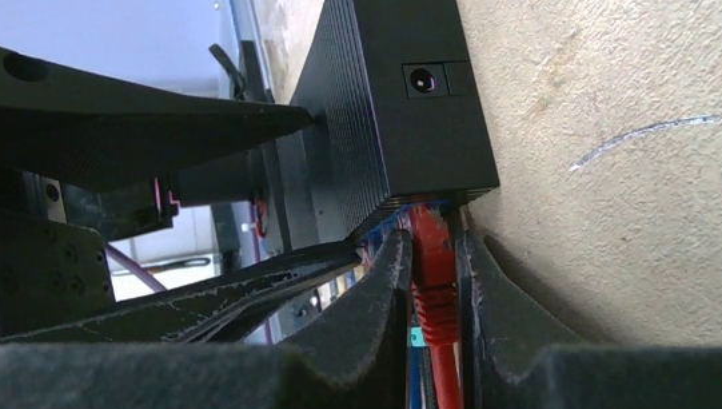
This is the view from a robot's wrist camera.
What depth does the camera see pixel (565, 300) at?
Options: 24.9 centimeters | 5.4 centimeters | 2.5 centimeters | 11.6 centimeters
11.6 centimeters
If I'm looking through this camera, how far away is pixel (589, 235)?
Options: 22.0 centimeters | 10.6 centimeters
10.6 centimeters
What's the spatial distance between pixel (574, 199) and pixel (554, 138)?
1.3 centimeters
